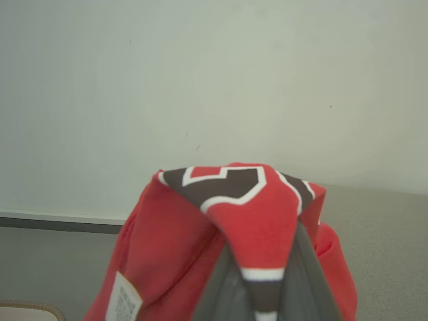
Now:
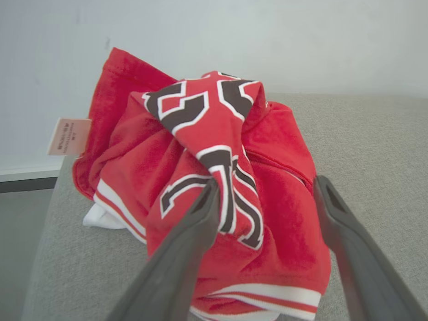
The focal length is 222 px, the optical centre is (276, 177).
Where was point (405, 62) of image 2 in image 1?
[366, 172]
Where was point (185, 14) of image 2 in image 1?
[234, 146]
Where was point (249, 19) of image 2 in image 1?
[267, 150]
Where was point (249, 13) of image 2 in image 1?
[267, 147]
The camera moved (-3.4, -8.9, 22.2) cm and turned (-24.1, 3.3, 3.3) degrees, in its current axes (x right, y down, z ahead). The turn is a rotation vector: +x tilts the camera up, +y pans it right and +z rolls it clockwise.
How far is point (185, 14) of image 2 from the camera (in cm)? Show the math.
In image 1: (234, 146)
Lens distortion: too large to triangulate
Depth by eye ≈ 33.4 cm
